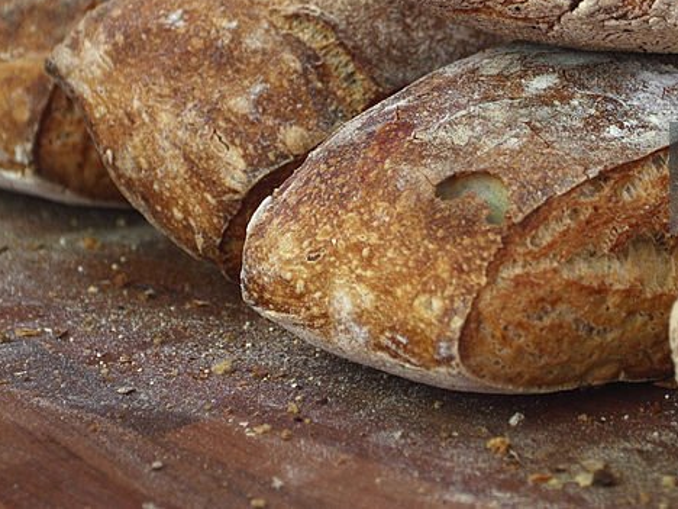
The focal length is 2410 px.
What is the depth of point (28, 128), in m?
0.872
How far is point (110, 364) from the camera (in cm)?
76.8
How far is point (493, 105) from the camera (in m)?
0.751
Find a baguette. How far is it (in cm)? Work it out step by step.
Position in the image: (236, 80)
Endpoints: (94, 139), (423, 9)
Apparent size = sqrt((423 - 94)**2 + (139 - 9)**2) = 354 px
Real size ~ 12.0 cm
Depth = focal length * real size / apparent size = 2410 * 12.0 / 354 = 81.7 cm
